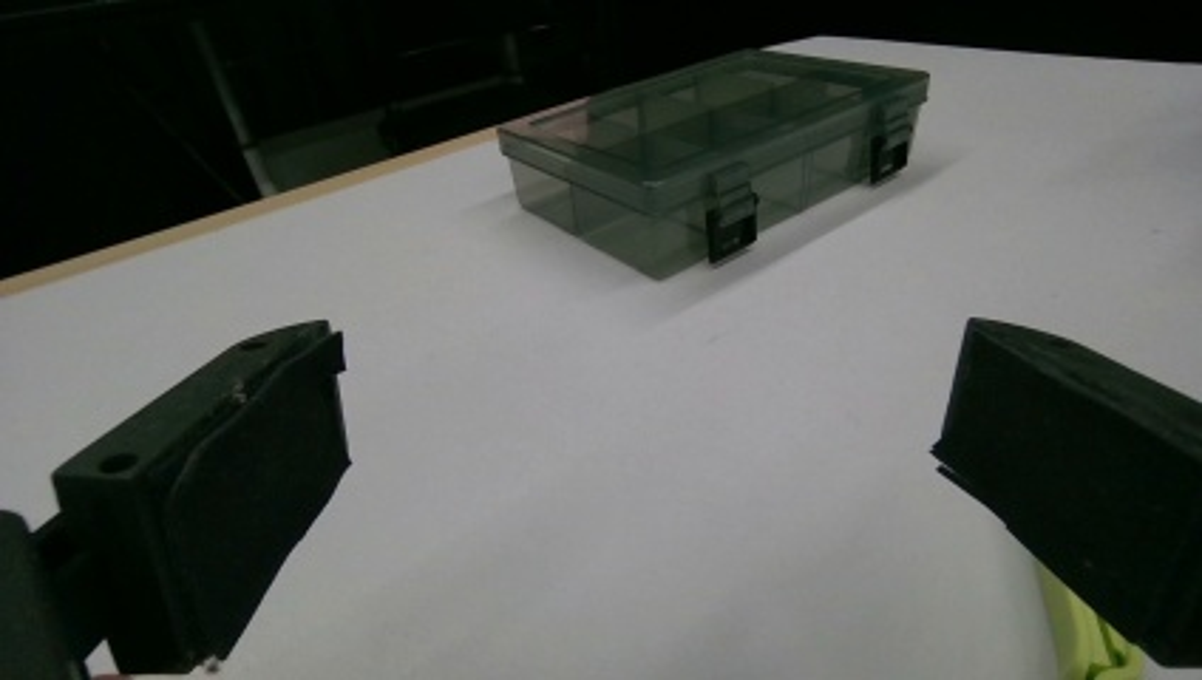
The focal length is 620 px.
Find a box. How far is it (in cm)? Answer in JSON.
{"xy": [718, 157], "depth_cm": 26.8}
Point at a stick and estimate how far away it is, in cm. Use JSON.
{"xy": [1087, 641], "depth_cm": 11.7}
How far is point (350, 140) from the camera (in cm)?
165.4
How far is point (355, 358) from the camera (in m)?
0.254
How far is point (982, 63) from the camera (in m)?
0.507
